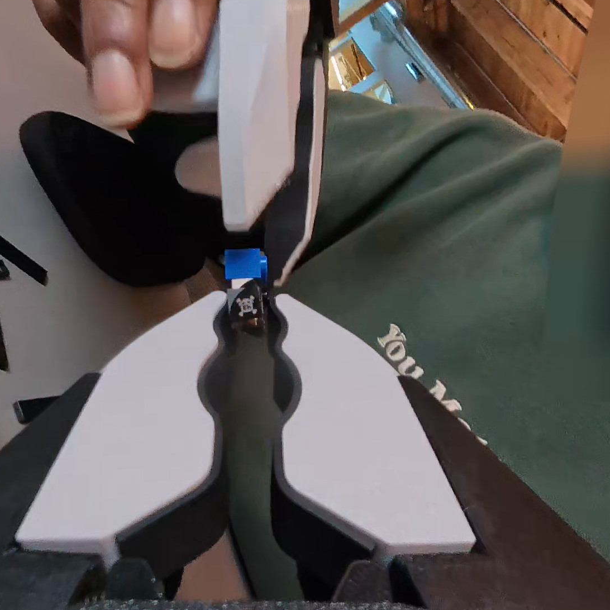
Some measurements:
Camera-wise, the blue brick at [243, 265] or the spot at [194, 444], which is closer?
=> The spot at [194, 444]
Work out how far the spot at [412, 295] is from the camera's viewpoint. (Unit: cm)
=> 30.4 cm
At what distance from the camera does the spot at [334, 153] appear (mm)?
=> 374 mm
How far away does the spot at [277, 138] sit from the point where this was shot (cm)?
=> 11.5 cm
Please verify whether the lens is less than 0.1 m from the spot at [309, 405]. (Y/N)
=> Y
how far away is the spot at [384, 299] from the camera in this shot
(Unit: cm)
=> 30.7 cm
